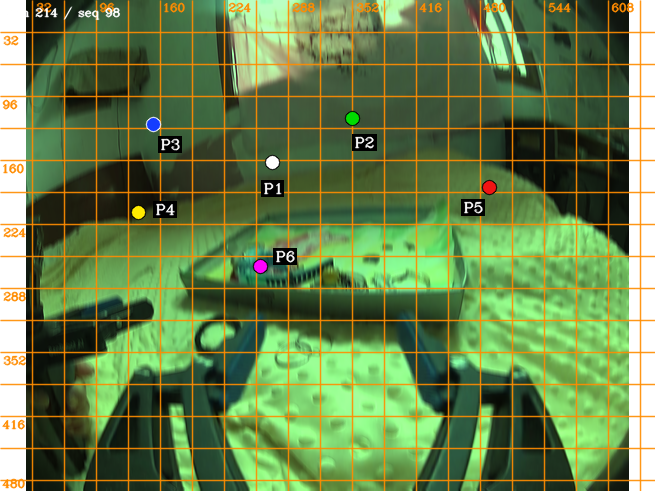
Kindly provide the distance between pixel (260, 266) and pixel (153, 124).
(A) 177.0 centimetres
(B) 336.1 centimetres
A
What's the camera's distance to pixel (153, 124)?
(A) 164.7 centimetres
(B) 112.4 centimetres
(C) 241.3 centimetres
B
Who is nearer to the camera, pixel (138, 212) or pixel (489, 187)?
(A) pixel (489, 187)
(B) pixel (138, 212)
A
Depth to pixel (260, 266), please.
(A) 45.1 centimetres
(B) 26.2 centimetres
B
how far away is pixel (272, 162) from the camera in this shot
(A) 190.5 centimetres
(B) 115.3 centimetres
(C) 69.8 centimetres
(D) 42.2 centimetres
B
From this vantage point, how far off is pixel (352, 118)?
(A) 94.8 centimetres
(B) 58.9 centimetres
A
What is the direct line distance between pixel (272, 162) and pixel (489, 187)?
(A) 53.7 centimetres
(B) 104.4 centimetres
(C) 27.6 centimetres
B
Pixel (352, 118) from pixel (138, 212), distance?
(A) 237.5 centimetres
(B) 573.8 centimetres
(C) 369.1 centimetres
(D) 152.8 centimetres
D
